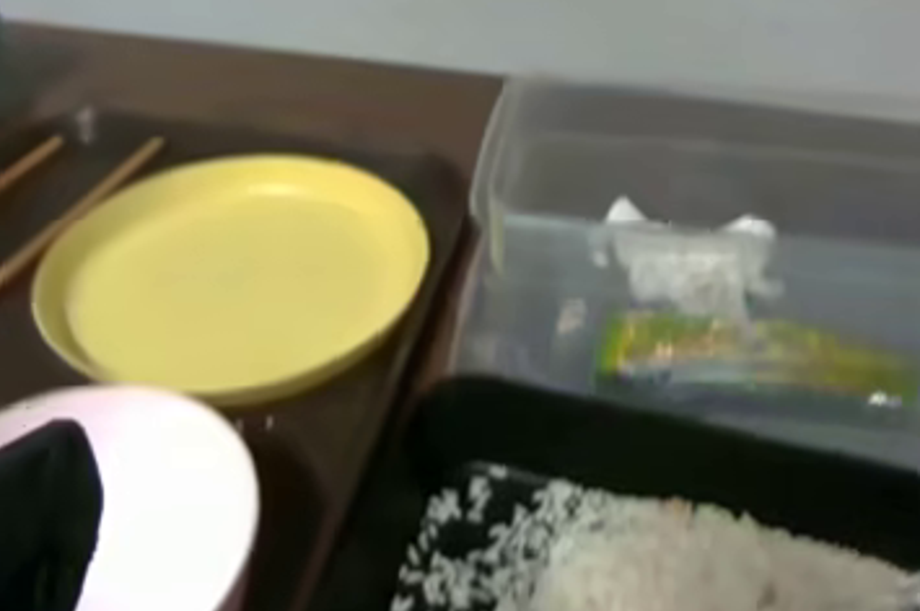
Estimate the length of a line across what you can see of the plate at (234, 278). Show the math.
Actual size ≈ 18.0 cm
Opposite edges: (34, 280), (421, 280)
Size in pixels = 421 - 34 = 387 px
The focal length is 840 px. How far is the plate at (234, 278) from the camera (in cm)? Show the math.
Depth = focal length · actual size / size in pixels = 840 · 18.0 / 387 = 39.1 cm
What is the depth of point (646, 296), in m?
0.367
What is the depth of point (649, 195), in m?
0.415
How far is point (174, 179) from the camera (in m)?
0.464
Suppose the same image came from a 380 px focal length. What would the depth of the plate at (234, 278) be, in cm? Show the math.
Depth = focal length · actual size / size in pixels = 380 · 18.0 / 387 = 17.7 cm
